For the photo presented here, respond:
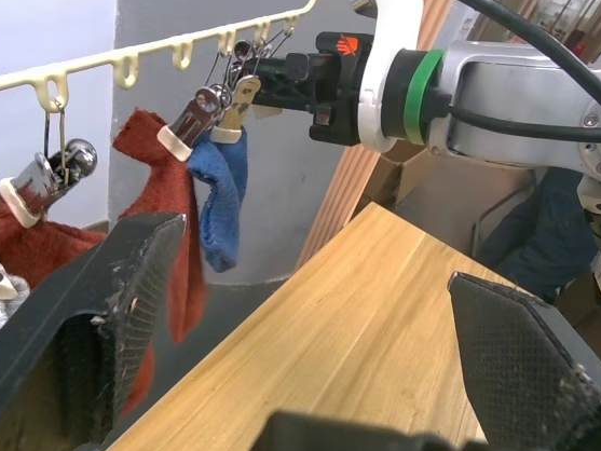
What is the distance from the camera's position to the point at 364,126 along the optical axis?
22.6 cm

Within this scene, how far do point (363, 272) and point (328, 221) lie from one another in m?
0.094

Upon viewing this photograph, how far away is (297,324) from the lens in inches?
19.23

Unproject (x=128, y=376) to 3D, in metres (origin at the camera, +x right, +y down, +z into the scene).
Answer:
(-0.030, 0.026, 0.072)

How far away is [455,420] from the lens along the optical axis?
406mm

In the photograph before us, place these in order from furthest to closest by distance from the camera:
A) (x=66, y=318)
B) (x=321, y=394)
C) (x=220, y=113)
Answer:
(x=321, y=394), (x=220, y=113), (x=66, y=318)

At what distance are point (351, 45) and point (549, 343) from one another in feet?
0.606

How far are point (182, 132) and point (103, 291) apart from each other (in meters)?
0.154

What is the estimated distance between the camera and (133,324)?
0.227 ft

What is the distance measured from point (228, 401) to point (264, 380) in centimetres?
4.4

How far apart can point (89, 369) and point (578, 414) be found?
7.6 cm

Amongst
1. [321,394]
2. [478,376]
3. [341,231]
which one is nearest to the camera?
[478,376]

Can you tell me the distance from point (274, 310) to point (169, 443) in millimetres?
191

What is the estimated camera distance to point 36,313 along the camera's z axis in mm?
61

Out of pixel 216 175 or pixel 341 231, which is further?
pixel 341 231

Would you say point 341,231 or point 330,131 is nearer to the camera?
point 330,131

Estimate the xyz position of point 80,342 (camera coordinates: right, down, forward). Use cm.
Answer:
(-3.3, 1.8, 6.3)

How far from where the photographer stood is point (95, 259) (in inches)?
2.82

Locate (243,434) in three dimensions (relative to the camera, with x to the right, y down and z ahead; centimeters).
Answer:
(-5.0, 18.4, 36.7)

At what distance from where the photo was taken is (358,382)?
17.04 inches

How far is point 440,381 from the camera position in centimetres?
44.1

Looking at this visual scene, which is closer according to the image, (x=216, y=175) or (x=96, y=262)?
(x=96, y=262)

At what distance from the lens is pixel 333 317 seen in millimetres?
500
